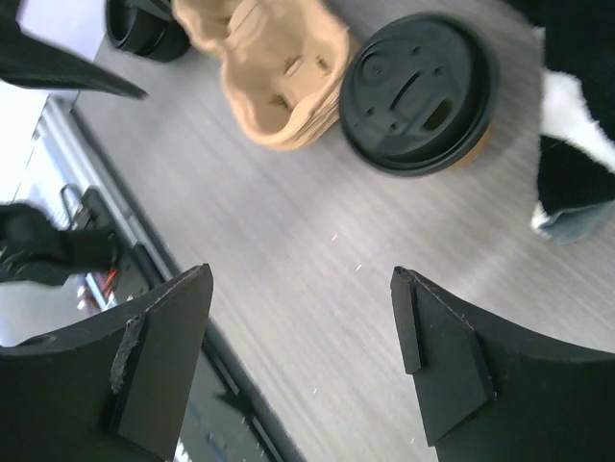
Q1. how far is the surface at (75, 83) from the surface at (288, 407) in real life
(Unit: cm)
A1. 32.3 cm.

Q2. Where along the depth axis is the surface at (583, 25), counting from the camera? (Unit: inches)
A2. 7.7 in.

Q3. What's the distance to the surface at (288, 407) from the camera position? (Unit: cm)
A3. 36.5 cm.

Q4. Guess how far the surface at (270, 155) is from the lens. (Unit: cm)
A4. 37.5 cm.

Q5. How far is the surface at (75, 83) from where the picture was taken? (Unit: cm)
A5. 24.0 cm.

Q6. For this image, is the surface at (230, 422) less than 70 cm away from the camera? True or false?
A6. True.

